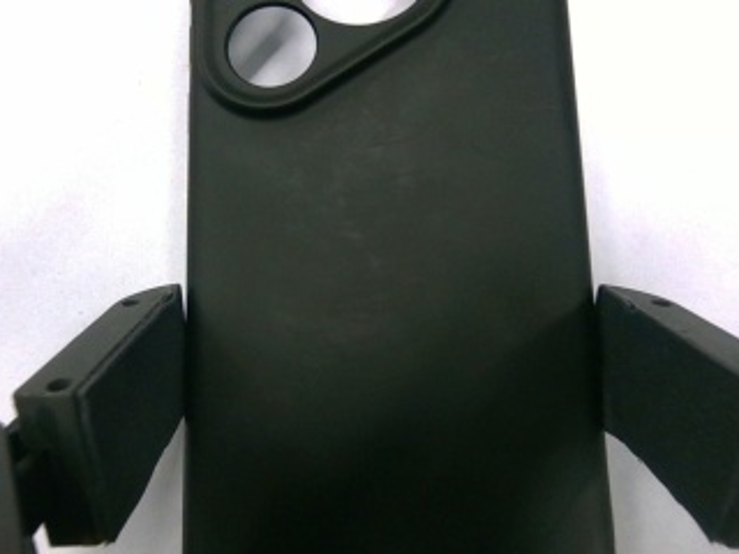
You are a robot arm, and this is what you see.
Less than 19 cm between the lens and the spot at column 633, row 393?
yes
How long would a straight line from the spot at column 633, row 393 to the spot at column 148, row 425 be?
7.6 cm
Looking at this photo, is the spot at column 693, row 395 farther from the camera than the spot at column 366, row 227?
no
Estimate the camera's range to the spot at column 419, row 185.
9.1 cm
